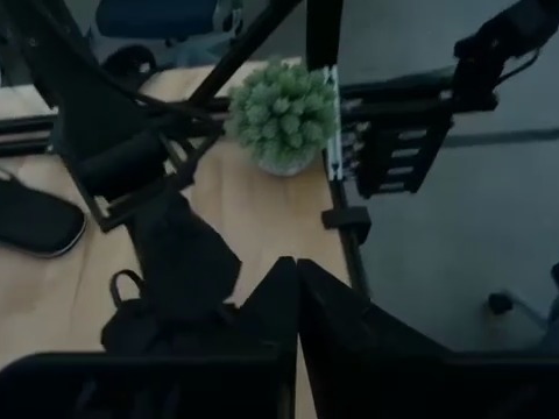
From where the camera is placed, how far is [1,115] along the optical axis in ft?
2.143

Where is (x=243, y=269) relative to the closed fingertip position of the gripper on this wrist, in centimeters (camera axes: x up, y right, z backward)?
(-5.4, -4.9, -35.5)

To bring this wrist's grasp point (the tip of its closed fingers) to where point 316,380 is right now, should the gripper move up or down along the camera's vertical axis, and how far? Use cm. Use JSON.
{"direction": "down", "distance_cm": 1.8}

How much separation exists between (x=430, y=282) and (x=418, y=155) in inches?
32.30

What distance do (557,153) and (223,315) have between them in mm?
1938

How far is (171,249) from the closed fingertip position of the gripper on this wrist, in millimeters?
153

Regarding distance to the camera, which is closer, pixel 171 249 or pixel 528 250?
pixel 171 249

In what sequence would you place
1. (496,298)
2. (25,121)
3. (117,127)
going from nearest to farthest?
(117,127)
(25,121)
(496,298)

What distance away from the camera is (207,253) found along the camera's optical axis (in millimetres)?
254

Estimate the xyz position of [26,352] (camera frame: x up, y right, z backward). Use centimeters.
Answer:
(-16.3, -28.9, -41.0)

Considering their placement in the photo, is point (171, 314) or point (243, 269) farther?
point (243, 269)

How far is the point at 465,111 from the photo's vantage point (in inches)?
24.81

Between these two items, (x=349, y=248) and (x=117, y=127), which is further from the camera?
(x=349, y=248)

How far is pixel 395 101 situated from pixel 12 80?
95.52 inches

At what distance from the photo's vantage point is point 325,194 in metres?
0.527

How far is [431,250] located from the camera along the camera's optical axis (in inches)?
56.21

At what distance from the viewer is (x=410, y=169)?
694 millimetres

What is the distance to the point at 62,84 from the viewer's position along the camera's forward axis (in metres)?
0.257

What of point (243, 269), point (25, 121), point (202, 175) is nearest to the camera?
point (243, 269)

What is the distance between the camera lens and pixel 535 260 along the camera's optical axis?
1.397 m

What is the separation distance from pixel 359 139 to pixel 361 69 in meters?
1.586

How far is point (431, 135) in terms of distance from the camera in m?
0.644

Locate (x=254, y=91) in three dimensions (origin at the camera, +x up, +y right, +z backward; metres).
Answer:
(0.145, -0.031, -0.464)

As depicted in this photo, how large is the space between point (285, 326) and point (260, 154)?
1.398ft

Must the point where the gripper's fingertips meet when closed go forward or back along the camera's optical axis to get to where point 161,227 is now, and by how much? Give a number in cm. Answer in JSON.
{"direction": "forward", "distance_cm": 13.3}

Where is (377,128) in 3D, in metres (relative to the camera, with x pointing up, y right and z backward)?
(0.133, 0.160, -0.627)

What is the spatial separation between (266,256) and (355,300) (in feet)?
1.311
